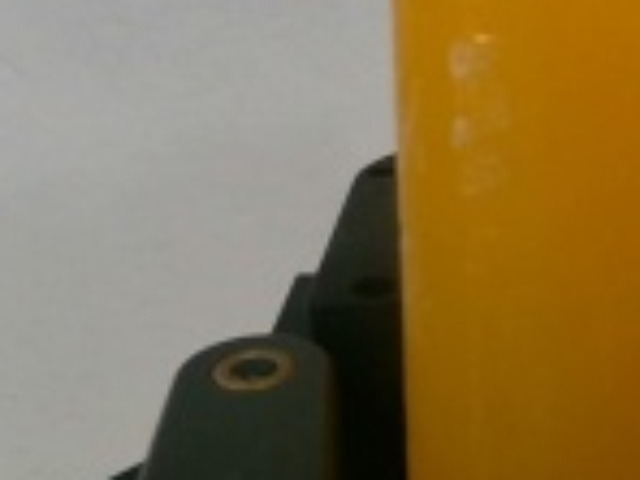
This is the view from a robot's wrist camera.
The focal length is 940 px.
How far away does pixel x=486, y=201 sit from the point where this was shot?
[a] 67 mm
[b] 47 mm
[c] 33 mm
[a] 67 mm
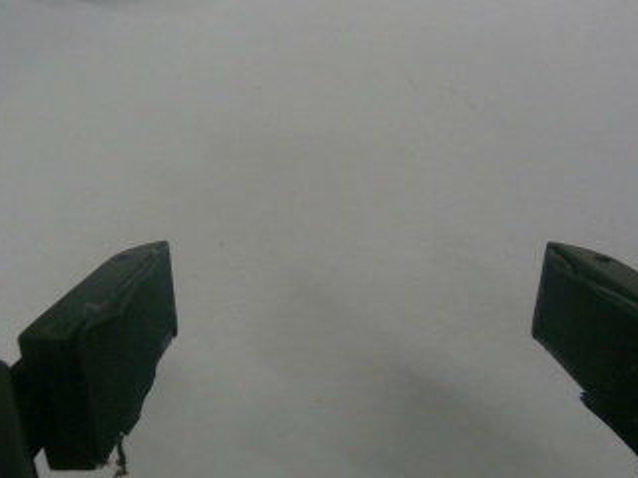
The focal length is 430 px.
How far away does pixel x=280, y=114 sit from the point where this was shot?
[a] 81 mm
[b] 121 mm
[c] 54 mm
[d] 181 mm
[d] 181 mm
